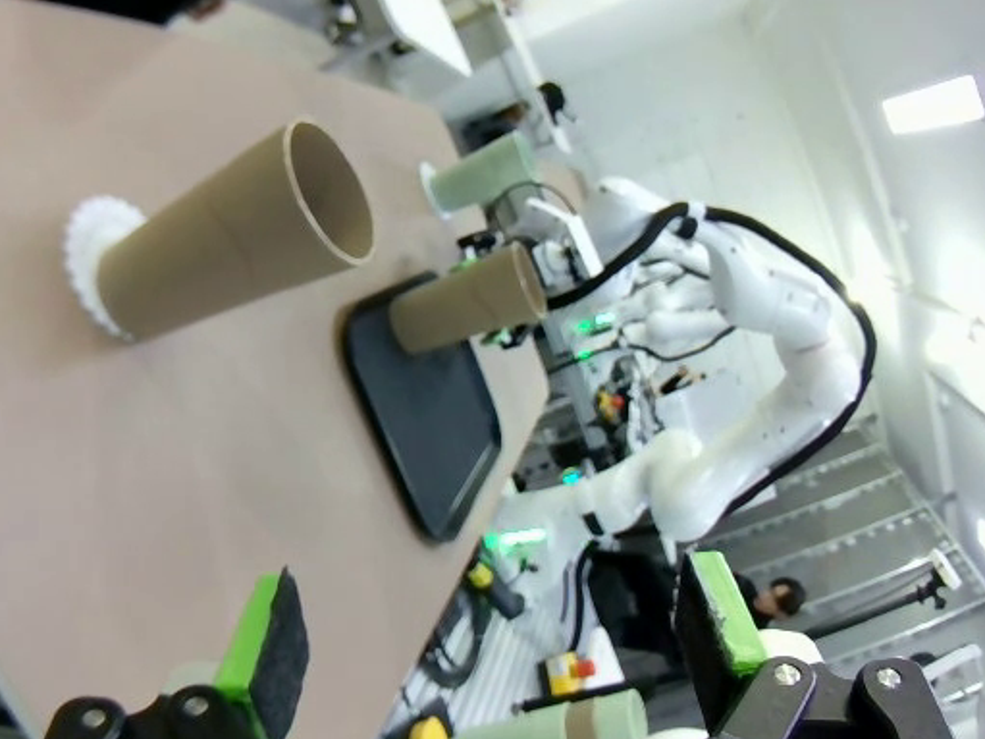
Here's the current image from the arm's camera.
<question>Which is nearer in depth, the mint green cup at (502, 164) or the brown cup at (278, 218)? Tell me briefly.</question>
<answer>The brown cup, it seems.</answer>
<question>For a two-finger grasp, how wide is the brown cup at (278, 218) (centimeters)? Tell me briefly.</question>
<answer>Somewhere near 7.0 centimeters.</answer>
